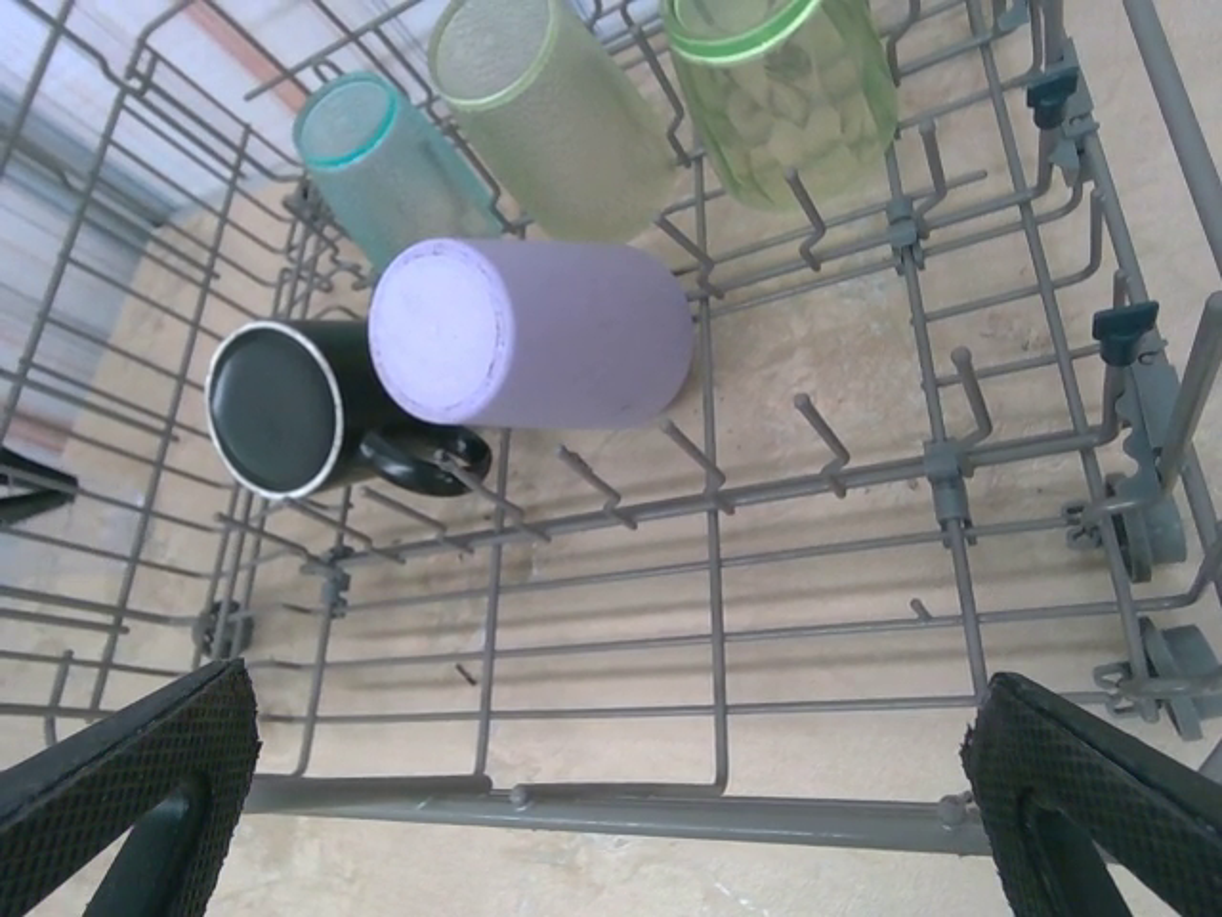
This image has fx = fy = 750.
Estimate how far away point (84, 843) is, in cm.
6.6
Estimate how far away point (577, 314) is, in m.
0.264
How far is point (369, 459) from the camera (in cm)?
32.8
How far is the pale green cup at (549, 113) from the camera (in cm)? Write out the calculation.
Real span ≈ 6.7 cm
Opposite edges: (486, 164), (615, 63)
Span in pixels = √((615 − 486)² + (164 − 63)²) = 164 px
Distance from the camera = focal length × real span ÷ span in pixels = 750 × 6.7 ÷ 164 = 30.6 cm
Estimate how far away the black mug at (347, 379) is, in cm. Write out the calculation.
Real span ≈ 7.4 cm
Opposite edges: (347, 321), (347, 484)
Span in pixels = 484 − 321 = 163 px
Distance from the camera = focal length × real span ÷ span in pixels = 750 × 7.4 ÷ 163 = 34.0 cm
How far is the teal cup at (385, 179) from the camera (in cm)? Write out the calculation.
Real span ≈ 6.7 cm
Opposite edges: (334, 219), (443, 135)
Span in pixels = √((443 − 334)² + (219 − 135)²) = 138 px
Distance from the camera = focal length × real span ÷ span in pixels = 750 × 6.7 ÷ 138 = 36.4 cm
